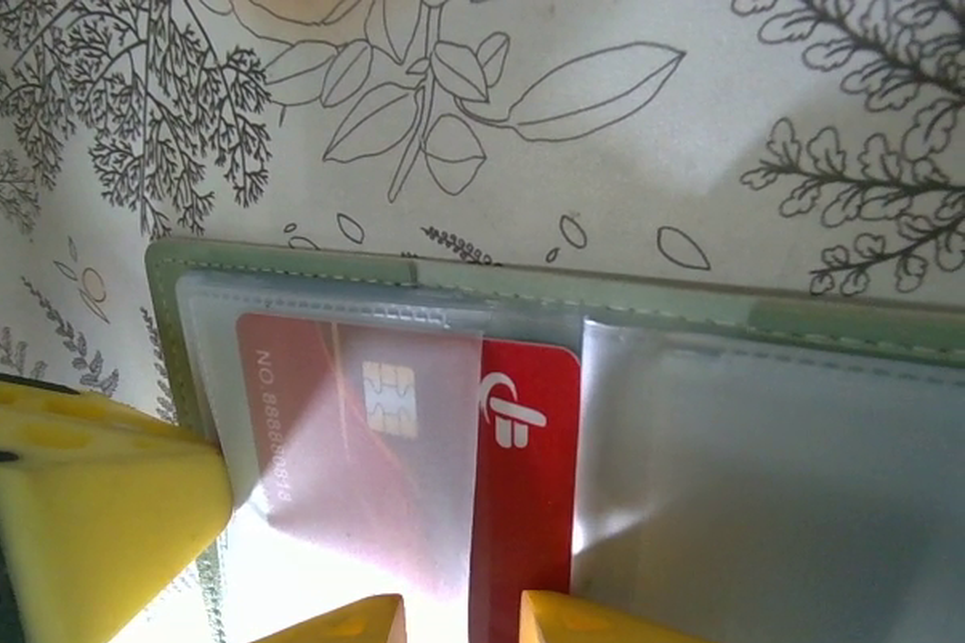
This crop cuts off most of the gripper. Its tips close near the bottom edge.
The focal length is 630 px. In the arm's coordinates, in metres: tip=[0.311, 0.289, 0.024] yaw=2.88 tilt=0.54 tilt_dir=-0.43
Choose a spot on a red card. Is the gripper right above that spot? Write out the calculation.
Red card: pixel (531, 483)
Spot straight below the gripper: (486, 596)
Gap right in the image ≈ 0.007 m
Gap up in the image ≈ 0.023 m
Image right, in the arm's axes = (cos(yaw), sin(yaw)) = (cos(2.88), sin(2.88)) = (-0.966, 0.259)
Image up, in the arm's axes = (-sin(yaw), cos(yaw)) = (-0.259, -0.966)
Move = gap right · image right + gap up · image up = 0.007 · (-0.966, 0.259) + 0.023 · (-0.259, -0.966) = (-0.013, -0.020) m
Goal = tip + move = (0.311, 0.289) + (-0.013, -0.020) = (0.298, 0.269) m
Distance to move = √((-0.013)² + (-0.020)²) = 0.024 m
Lined up (within 0.02 m)? 0.024 ≥ 0.02, so no
